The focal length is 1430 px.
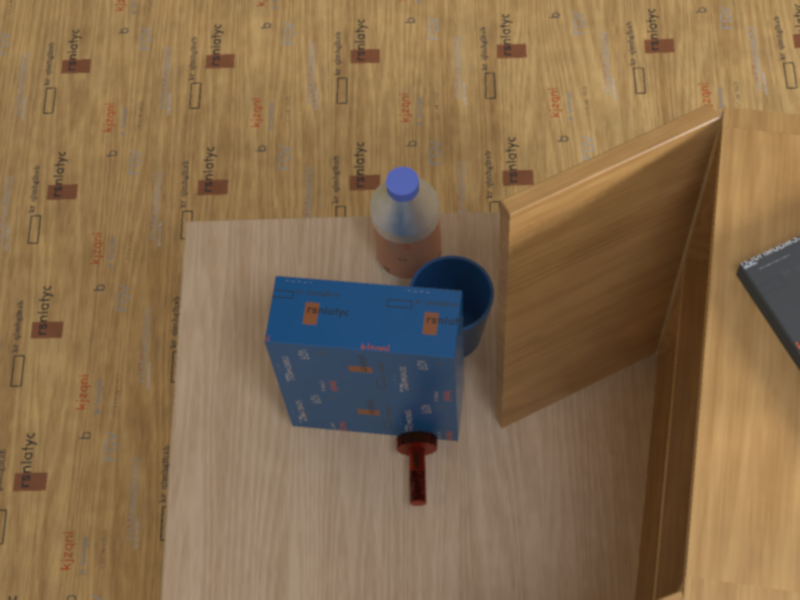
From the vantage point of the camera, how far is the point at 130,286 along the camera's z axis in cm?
224.5

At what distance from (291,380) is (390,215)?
0.184 meters

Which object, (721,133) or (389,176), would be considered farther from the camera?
(389,176)

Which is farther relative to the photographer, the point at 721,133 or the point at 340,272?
the point at 340,272

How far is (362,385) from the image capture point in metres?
1.252

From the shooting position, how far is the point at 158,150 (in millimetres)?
2352

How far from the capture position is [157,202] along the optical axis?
2.309 meters

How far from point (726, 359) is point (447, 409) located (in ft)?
1.299

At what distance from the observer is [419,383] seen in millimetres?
1233

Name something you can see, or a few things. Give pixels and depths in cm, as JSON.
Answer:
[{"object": "bottle", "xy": [405, 225], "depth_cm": 132.8}]

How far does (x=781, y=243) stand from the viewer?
3.156 ft

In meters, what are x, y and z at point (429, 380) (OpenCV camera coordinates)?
(0.025, 0.069, 1.224)

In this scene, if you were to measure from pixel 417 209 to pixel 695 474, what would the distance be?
0.499 metres

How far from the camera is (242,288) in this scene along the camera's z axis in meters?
1.435

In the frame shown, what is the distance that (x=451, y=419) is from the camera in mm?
1302

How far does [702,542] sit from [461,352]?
43.3 cm

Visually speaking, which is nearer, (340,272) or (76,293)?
(340,272)

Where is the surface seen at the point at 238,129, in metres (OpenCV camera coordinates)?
(-0.266, -0.281, 2.362)
